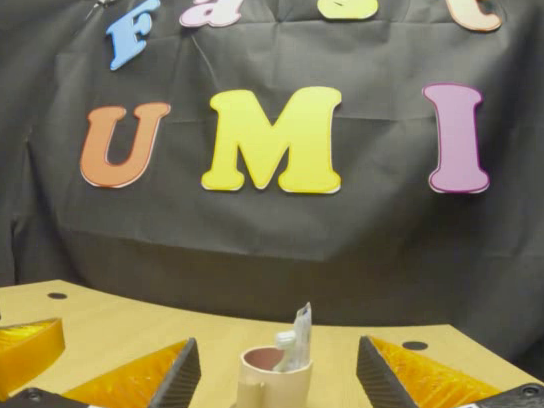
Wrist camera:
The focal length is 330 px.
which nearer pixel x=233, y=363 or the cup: The cup
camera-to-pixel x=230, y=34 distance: 90.6cm
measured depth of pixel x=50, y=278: 90.1cm
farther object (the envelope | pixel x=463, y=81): Not found
